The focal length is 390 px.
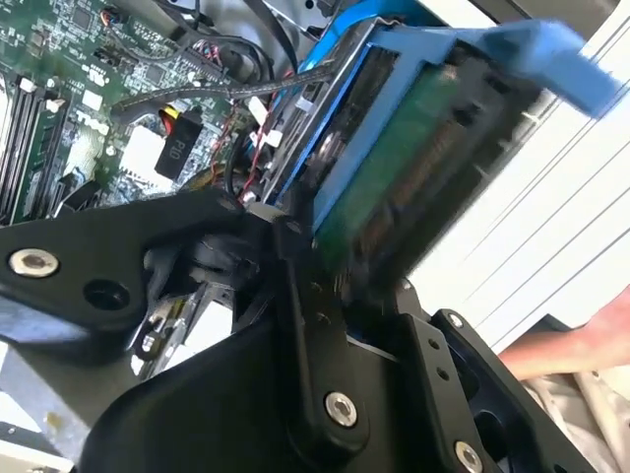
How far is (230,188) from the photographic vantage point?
284 mm

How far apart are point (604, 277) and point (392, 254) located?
1.440 ft

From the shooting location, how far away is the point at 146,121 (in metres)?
0.319

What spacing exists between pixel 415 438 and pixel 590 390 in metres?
0.750

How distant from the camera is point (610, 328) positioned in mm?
538

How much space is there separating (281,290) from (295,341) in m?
0.018

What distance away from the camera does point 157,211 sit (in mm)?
93

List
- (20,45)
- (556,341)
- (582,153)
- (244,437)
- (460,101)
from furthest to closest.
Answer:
1. (556,341)
2. (582,153)
3. (20,45)
4. (460,101)
5. (244,437)

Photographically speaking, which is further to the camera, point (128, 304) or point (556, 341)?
point (556, 341)

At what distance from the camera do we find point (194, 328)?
24.1 cm

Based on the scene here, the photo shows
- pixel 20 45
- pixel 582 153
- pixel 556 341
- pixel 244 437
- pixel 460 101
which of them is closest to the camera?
pixel 244 437

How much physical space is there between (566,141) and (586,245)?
0.401 ft

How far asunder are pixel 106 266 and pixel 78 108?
308mm

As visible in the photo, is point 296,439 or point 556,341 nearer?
point 296,439

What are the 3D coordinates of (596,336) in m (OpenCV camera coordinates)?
(0.403, 0.145, 0.549)

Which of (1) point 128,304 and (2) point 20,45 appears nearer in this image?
(1) point 128,304

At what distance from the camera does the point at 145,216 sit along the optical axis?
0.293 feet

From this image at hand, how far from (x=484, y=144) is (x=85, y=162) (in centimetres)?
34.9

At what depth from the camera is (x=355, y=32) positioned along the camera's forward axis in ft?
0.589

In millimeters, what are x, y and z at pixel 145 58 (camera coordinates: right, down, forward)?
(-128, -134, 293)

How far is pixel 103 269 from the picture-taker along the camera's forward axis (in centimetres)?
7.1

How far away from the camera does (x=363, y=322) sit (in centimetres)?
11.3

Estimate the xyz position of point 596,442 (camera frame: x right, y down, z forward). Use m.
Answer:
(0.462, 0.340, 0.631)
